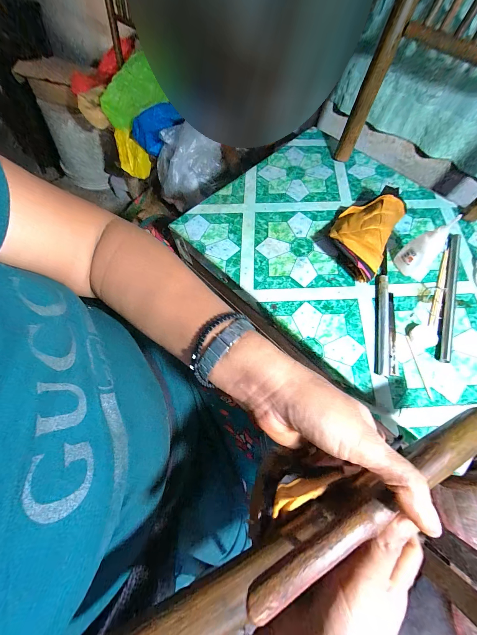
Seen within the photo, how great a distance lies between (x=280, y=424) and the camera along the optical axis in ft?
0.579

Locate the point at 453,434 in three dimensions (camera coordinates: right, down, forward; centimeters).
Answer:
(18.9, 10.2, 21.1)

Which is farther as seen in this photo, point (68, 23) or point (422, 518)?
point (68, 23)

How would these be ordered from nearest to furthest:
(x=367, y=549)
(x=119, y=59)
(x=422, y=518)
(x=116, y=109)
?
(x=422, y=518)
(x=367, y=549)
(x=116, y=109)
(x=119, y=59)

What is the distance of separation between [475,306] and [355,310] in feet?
0.589

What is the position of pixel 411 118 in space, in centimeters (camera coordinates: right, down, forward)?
(32.5, -37.6, 45.4)

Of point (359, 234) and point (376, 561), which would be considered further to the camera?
point (359, 234)

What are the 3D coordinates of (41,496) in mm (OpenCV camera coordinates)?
(-112, 102, 137)

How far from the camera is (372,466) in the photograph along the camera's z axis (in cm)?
14.3

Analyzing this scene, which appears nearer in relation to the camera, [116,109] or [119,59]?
[116,109]

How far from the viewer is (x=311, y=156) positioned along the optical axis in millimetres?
483

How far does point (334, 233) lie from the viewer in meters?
0.374

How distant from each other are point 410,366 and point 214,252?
0.335 m

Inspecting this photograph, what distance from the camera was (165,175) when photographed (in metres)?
0.663

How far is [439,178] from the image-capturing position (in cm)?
49.8

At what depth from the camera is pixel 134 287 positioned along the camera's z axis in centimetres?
21.5

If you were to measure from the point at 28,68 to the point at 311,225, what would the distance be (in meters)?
1.235

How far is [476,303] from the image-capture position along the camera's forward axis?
364 mm

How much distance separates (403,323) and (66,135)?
4.579ft

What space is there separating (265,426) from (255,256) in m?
0.282

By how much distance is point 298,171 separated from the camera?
0.466m

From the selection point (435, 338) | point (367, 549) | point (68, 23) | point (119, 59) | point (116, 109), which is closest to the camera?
point (367, 549)

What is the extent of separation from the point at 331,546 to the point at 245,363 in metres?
0.118
